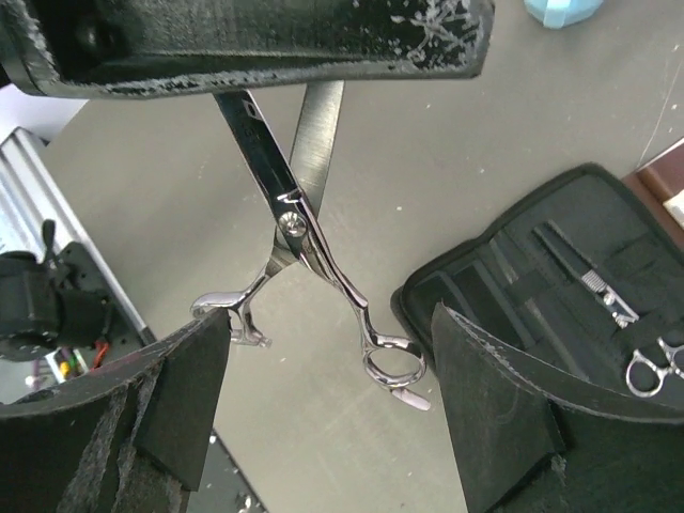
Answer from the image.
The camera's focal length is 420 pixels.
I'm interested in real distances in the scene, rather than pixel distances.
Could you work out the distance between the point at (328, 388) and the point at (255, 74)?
~0.351 meters
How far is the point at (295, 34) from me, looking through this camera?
~0.077 meters
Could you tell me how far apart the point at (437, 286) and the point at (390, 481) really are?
~0.175 meters
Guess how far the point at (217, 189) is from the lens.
~0.465 meters
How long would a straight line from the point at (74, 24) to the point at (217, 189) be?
~0.406 meters
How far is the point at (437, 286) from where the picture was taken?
~0.364 meters
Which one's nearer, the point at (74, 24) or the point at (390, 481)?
The point at (74, 24)
